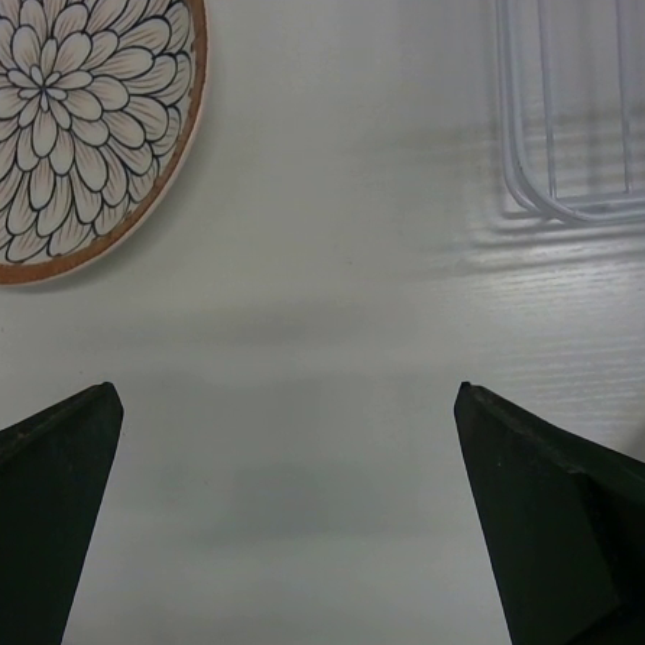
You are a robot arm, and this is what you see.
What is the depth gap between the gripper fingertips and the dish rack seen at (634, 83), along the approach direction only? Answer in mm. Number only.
153

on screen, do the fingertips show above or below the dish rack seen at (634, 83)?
below

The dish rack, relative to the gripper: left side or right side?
right

